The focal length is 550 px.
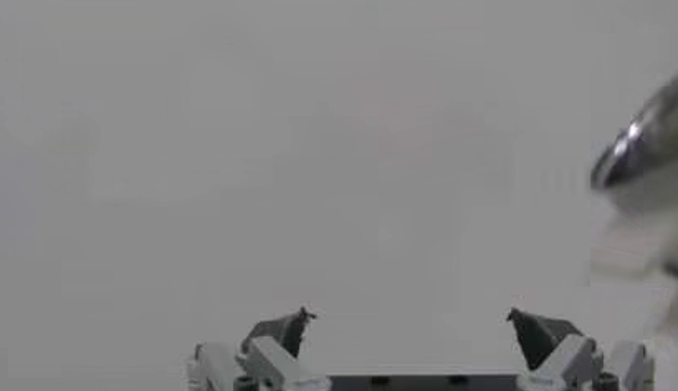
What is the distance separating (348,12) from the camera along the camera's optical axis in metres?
0.640

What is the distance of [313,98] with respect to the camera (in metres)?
0.637

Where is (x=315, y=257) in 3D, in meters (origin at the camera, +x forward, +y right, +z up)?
(0.629, -0.026, -0.071)

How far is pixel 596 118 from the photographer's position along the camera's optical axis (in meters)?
0.608

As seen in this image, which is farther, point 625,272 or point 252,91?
point 252,91

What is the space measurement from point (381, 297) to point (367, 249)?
0.057 meters

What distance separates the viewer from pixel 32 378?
2.121 ft

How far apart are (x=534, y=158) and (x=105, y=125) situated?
19.70 inches

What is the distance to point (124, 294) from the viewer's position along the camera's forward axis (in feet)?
2.109

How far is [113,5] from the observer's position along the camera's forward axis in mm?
659

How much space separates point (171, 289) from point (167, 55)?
0.271m

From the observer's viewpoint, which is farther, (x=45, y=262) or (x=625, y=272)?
(x=45, y=262)

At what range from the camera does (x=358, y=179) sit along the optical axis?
2.063ft

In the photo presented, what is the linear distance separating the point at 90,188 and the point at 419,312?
0.406 meters

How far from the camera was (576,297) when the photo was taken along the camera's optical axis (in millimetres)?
600

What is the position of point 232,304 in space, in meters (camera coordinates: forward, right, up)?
(0.634, -0.120, -0.124)

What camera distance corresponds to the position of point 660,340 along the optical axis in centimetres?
57.1

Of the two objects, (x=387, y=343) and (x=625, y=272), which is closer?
(x=625, y=272)

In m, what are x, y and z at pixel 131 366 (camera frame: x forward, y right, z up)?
(0.639, -0.235, -0.195)

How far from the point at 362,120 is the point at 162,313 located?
319mm

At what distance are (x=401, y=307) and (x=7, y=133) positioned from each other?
1.639 ft
